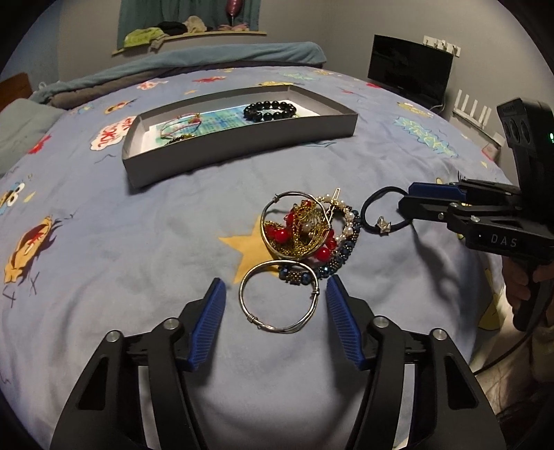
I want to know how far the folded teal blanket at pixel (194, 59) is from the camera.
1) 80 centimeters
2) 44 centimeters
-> 1
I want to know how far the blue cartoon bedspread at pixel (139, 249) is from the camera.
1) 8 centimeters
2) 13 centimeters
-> 2
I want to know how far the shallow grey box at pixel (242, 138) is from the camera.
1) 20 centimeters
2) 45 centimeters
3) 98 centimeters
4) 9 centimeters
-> 1
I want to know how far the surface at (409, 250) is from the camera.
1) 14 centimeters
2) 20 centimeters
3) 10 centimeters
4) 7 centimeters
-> 1
